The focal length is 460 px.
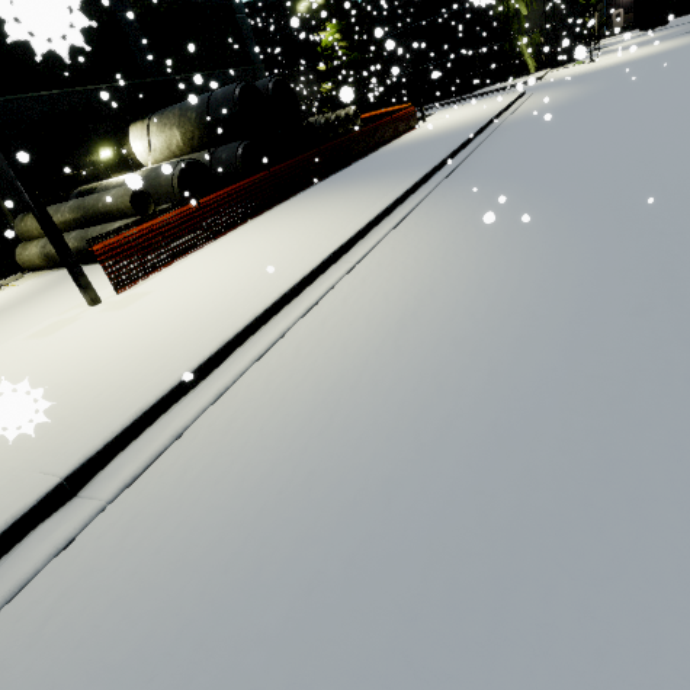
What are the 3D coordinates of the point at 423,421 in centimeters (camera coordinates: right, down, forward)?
(64, 62, 367)

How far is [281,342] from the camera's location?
587cm

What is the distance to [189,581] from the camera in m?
3.04

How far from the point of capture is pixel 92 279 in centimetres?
1239

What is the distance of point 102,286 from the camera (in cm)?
1124

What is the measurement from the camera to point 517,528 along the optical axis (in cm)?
259

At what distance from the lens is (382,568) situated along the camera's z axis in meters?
2.67

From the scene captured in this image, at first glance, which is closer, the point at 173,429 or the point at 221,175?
the point at 173,429

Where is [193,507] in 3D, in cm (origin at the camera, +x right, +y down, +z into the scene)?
(-114, 124, 365)

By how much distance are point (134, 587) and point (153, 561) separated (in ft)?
0.60

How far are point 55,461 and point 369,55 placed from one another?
4537 cm

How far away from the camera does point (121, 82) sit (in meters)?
17.3

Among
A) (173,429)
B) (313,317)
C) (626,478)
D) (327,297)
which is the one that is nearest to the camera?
(626,478)

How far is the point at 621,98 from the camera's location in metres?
15.4

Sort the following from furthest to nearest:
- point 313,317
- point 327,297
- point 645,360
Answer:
point 327,297, point 313,317, point 645,360

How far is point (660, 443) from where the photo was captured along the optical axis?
109 inches

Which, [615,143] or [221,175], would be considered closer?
[615,143]

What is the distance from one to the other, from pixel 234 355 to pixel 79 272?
4945mm

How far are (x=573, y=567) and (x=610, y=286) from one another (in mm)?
3295

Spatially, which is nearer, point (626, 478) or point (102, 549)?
point (626, 478)

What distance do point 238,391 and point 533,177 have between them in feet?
25.3

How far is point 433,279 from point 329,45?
146ft

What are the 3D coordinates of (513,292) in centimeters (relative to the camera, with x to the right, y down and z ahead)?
(193, -60, 516)
